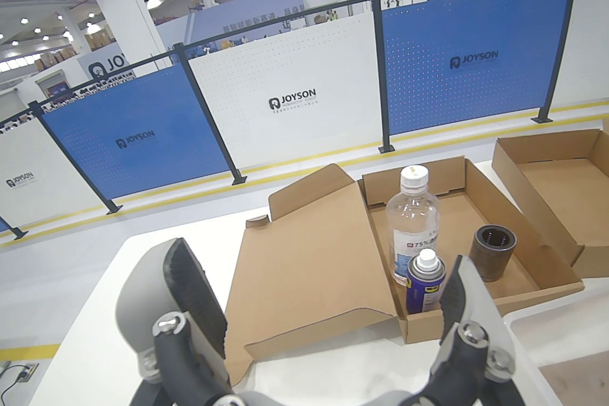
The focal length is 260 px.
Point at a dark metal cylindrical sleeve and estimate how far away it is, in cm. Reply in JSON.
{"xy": [493, 251], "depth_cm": 33.2}
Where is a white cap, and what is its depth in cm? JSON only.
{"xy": [414, 178], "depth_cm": 28.3}
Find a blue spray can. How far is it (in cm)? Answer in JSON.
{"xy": [424, 279], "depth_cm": 29.6}
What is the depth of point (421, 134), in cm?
242.2
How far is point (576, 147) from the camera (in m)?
0.51
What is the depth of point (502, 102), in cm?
219.7
